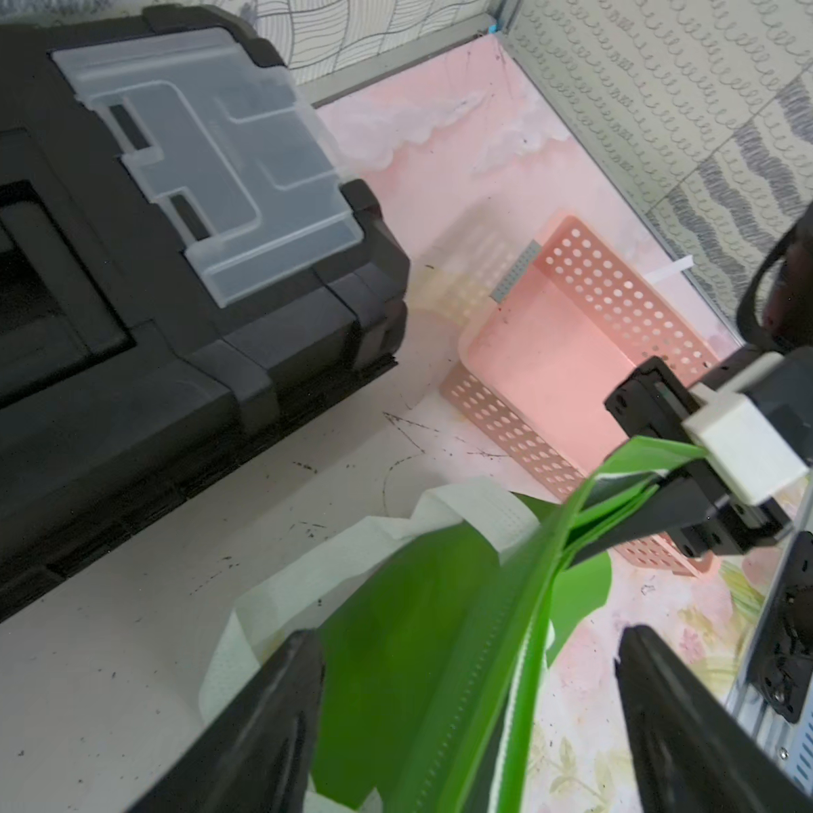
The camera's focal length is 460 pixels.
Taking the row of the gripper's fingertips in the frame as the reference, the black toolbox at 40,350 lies above it.
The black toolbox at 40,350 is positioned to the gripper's left.
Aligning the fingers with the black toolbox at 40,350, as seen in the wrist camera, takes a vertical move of 2.5 cm up.
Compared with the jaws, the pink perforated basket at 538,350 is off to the right.
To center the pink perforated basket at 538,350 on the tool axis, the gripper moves 7.3 cm right and 9.3 cm down.
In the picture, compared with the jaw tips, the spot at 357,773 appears lower.
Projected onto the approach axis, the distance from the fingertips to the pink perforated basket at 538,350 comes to 39.7 cm.
